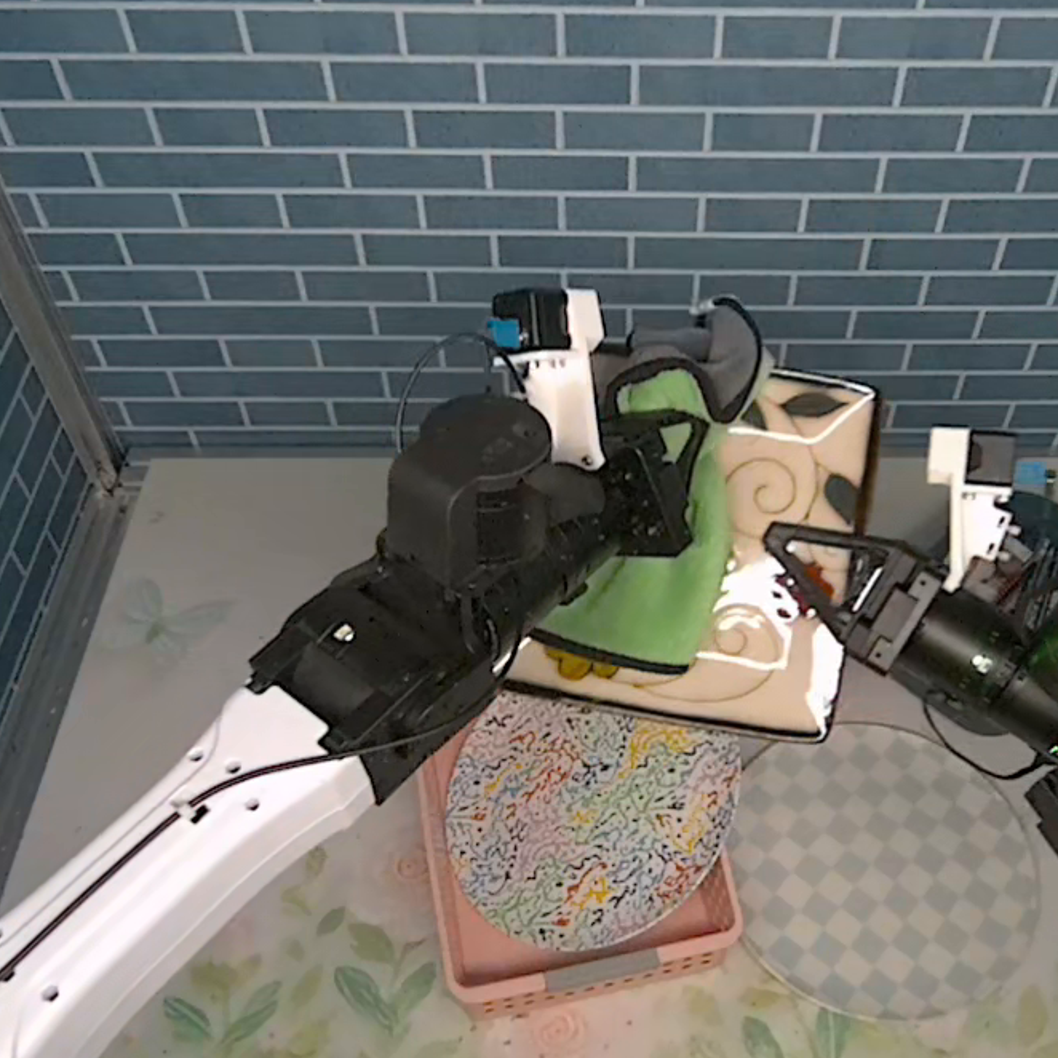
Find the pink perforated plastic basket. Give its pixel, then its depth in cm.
(481, 967), 88.3 cm
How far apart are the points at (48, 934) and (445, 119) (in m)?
0.75
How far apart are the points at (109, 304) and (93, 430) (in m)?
0.15
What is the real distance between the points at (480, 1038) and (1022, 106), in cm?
84.9
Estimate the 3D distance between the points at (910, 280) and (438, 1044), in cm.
77.6
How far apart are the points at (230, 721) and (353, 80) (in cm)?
65.5
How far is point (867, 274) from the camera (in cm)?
109.8
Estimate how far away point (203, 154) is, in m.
1.00
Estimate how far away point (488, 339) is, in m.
0.56
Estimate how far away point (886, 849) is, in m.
0.95
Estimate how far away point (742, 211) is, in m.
1.04
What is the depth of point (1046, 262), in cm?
108.8
